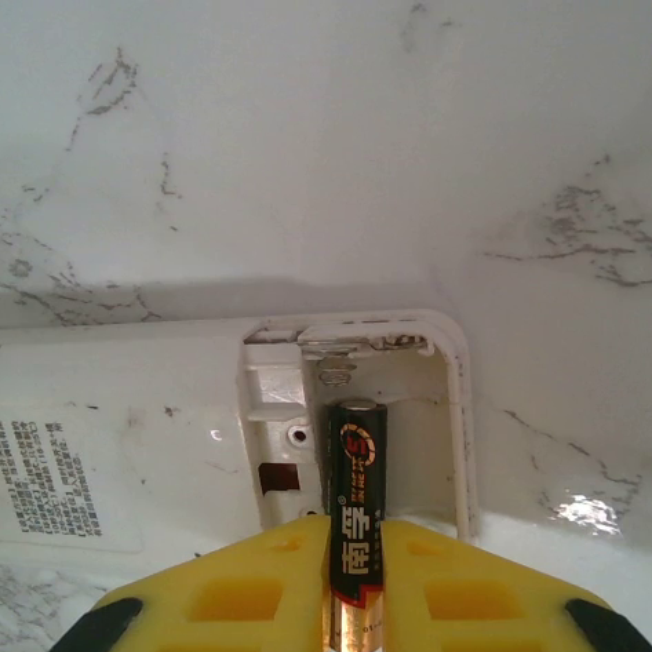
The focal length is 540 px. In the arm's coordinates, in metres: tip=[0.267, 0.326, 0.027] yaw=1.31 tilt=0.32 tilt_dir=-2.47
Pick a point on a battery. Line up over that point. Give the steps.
Battery: pixel (356, 462)
Going straight down, the gripper lands at: (356, 544)
Error right in the picture ≈ 0.000 m
Error up in the picture ≈ 0.015 m
Picture right, in the arm's axes = (cos(yaw), sin(yaw)) = (cos(1.31), sin(1.31)) = (0.258, 0.966)
Picture up, in the arm's axes = (-sin(yaw), cos(yaw)) = (-0.966, 0.258)
Move = error right × picture right + error up × picture up = 0.000 × (0.258, 0.966) + 0.015 × (-0.966, 0.258) = (-0.014, 0.004) m
Goal = tip + move = (0.267, 0.326) + (-0.014, 0.004) = (0.253, 0.330) m
Length of the move = √((-0.014)² + 0.004²) = 0.015 m
Already lined up (within 0.02 m)? 0.015 < 0.02, so yes
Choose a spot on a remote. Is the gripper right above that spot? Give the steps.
Remote: pixel (120, 415)
Going straight down, the gripper lands at: (356, 544)
Error right in the picture ≈ -0.043 m
Error up in the picture ≈ 0.019 m
Picture right, in the arm's axes = (cos(yaw), sin(yaw)) = (cos(1.31), sin(1.31)) = (0.258, 0.966)
Picture up, in the arm's axes = (-sin(yaw), cos(yaw)) = (-0.966, 0.258)
Move = error right × picture right + error up × picture up = -0.043 × (0.258, 0.966) + 0.019 × (-0.966, 0.258) = (-0.029, -0.037) m
Goal = tip + move = (0.267, 0.326) + (-0.029, -0.037) = (0.238, 0.289) m
Length of the move = √((-0.029)² + (-0.037)²) = 0.047 m
Lined up (within 0.02 m)? 0.047 ≥ 0.02, so no
